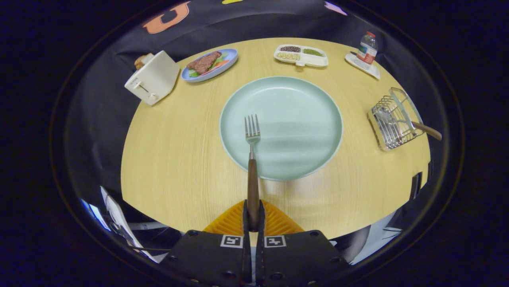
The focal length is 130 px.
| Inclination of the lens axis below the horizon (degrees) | 67 |
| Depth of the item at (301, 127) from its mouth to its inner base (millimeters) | 22 |
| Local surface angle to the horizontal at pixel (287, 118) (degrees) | 2 |
